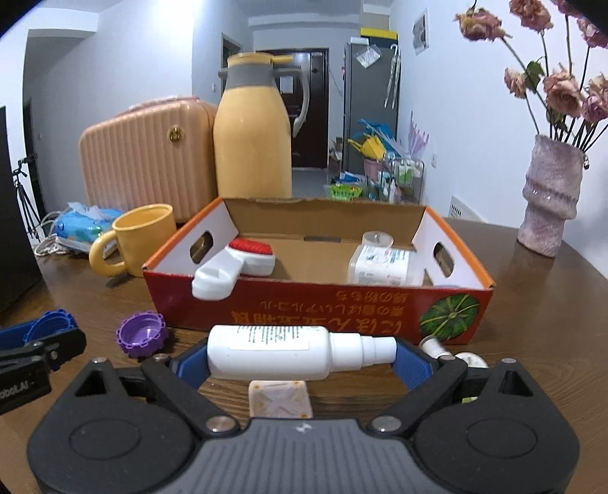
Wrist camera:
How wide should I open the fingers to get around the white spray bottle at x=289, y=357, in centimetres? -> 2.5 cm.
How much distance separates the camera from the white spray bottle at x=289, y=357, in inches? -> 4.6 in.
